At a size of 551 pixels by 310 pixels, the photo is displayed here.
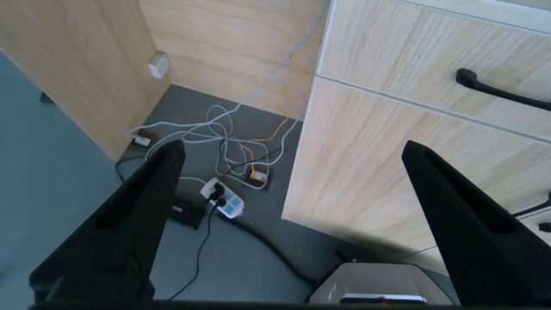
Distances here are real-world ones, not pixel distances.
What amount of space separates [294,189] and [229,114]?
21.72 inches

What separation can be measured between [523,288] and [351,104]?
37.4 centimetres

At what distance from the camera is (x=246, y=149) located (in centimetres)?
109.9

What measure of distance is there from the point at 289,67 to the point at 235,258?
65.4 centimetres

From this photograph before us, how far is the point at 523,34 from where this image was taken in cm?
27.7

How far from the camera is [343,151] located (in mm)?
531

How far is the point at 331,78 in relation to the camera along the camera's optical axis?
394 mm

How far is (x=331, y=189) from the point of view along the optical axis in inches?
26.47

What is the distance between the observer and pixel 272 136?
1.13 m

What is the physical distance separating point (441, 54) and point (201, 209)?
0.85 m

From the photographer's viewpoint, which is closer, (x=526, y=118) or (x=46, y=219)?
(x=526, y=118)

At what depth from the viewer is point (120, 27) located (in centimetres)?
88.6

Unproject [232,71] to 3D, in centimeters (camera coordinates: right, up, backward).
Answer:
(-15.7, 31.4, -104.3)

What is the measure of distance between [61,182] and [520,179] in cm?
127.9

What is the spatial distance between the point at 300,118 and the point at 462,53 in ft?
2.81

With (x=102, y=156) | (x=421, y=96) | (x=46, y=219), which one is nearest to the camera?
(x=421, y=96)

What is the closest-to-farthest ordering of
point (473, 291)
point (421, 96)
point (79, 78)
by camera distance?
1. point (473, 291)
2. point (421, 96)
3. point (79, 78)

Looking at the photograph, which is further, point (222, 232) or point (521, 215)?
point (222, 232)

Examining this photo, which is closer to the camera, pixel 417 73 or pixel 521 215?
pixel 417 73

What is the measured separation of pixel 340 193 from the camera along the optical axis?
2.218ft

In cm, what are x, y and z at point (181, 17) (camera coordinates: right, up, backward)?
(-30.5, 44.9, -92.1)

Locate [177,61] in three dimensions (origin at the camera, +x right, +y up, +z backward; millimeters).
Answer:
(-375, 366, -1093)

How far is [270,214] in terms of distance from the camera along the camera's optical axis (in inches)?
39.63
